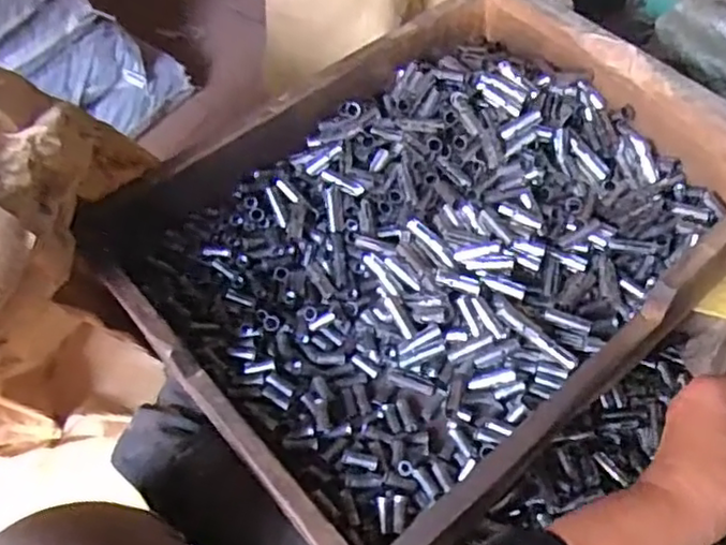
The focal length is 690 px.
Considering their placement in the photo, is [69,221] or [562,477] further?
[562,477]

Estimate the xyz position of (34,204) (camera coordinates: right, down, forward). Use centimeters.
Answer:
(-20.8, -4.3, 46.1)

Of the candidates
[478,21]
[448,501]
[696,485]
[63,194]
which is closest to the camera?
[696,485]

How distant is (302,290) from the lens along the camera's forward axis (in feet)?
1.864

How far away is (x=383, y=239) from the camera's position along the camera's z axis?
0.582 metres

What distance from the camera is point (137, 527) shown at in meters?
0.432

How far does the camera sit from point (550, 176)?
0.558m

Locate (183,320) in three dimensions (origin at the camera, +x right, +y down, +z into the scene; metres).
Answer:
(-0.131, 0.035, 0.520)

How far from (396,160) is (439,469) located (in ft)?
0.857

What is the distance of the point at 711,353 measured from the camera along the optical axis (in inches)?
21.84

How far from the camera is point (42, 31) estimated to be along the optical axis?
1.072 m

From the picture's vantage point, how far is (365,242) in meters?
0.577

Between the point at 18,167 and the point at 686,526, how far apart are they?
0.447 m

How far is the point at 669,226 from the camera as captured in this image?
1.812 feet

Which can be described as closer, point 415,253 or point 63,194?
point 63,194

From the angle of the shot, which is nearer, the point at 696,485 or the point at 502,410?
the point at 696,485

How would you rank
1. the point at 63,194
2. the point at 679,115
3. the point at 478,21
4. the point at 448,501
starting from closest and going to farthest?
the point at 448,501
the point at 63,194
the point at 679,115
the point at 478,21

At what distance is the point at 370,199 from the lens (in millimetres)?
589

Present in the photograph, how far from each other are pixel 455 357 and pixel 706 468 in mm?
210

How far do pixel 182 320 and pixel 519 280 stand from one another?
10.17 inches

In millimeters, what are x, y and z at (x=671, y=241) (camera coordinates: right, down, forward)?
(255, -25, 545)

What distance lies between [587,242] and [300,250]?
0.240 metres

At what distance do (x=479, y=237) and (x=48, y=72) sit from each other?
82.8 cm
